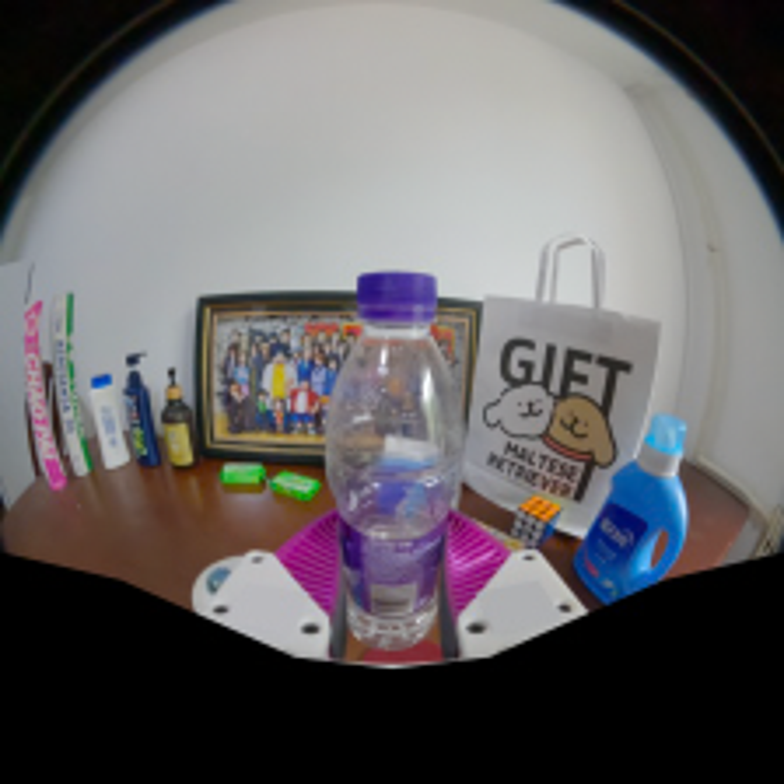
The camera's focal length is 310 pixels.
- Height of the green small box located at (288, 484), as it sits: 0.024 metres
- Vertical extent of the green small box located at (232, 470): 0.026 metres
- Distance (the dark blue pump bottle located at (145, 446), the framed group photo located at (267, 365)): 0.328 metres
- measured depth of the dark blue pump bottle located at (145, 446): 0.461 metres
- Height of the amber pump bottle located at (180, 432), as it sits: 0.157 metres
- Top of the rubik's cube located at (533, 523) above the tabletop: 0.060 metres
